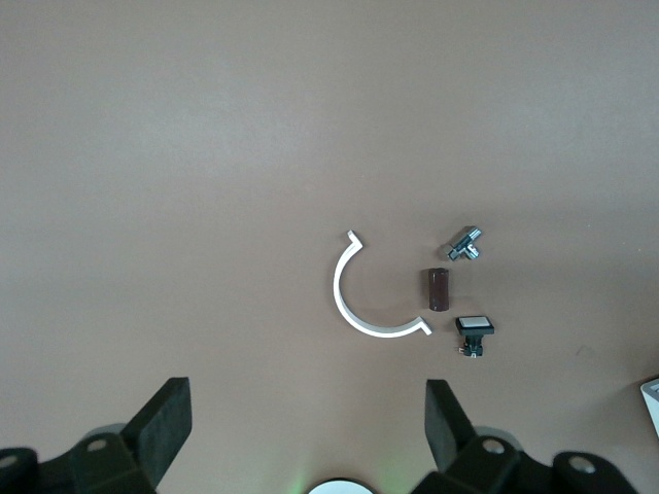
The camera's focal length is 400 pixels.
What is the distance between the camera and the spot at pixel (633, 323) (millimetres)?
615
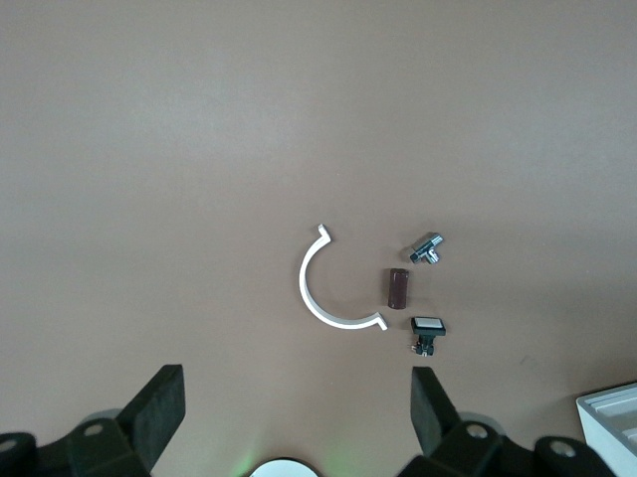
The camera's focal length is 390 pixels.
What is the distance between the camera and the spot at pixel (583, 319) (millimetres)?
628
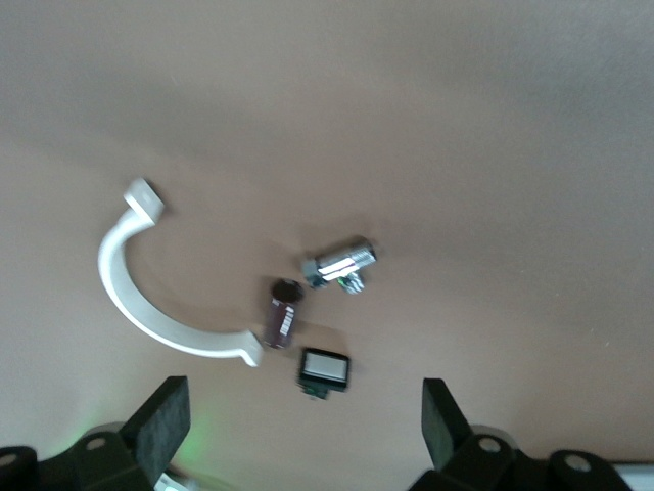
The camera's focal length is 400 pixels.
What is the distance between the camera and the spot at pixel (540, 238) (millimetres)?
307
